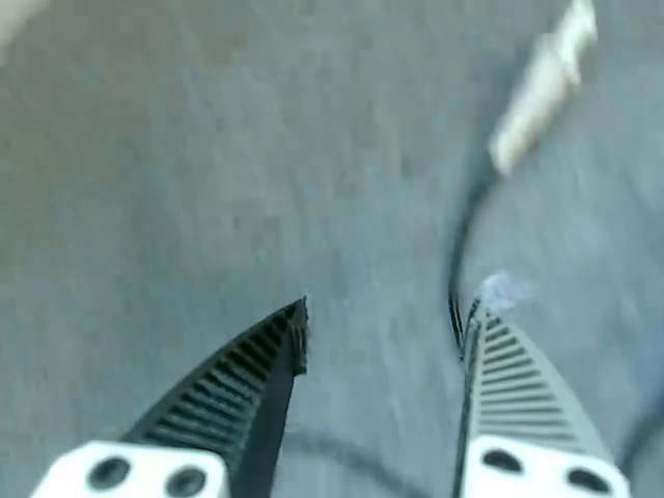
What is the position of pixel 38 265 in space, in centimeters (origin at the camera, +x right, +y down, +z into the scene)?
(-17.6, 0.9, 28.4)

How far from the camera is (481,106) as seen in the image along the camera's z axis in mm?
186

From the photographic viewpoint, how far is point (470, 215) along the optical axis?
18.8 centimetres

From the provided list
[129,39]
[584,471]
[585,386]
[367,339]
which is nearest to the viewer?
[584,471]

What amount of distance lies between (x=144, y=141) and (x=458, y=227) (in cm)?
17.0

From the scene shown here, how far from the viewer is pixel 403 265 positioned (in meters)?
0.199

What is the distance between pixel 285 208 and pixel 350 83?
0.205ft

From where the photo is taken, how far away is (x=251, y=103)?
8.91 inches

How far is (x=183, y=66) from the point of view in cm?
24.1

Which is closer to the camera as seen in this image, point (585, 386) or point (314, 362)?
point (585, 386)

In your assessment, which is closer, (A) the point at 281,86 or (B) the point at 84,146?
(A) the point at 281,86

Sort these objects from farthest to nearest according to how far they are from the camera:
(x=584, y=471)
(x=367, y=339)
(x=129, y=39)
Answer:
(x=129, y=39), (x=367, y=339), (x=584, y=471)

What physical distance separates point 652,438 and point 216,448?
0.160m

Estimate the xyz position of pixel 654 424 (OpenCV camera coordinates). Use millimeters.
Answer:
(113, 61, 164)

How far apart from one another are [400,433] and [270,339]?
0.363ft

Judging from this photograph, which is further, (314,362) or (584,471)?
(314,362)

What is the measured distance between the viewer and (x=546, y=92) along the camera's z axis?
177mm

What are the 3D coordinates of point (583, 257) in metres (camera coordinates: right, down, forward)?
(0.093, 0.003, 0.173)

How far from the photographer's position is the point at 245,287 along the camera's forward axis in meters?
0.228

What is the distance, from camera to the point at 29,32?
0.935ft

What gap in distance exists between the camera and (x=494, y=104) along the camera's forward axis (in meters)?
0.185

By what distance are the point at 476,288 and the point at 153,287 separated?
0.543 feet

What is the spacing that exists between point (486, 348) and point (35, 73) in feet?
1.006
